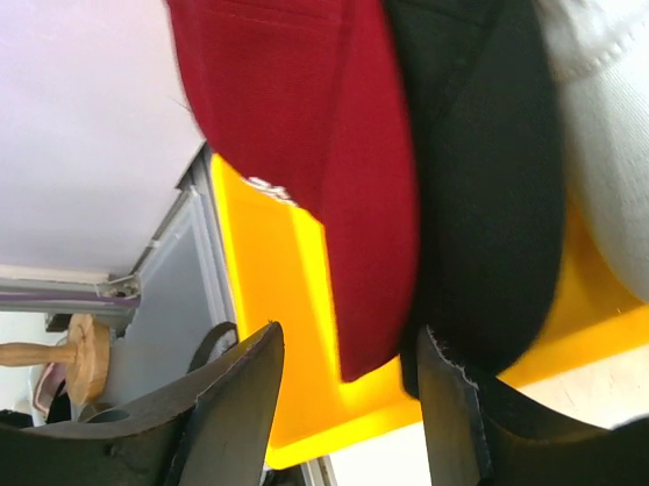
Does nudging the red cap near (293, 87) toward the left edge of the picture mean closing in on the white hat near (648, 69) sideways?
no
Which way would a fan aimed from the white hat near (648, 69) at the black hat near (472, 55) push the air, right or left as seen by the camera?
left
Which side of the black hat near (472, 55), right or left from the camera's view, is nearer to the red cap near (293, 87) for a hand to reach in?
left
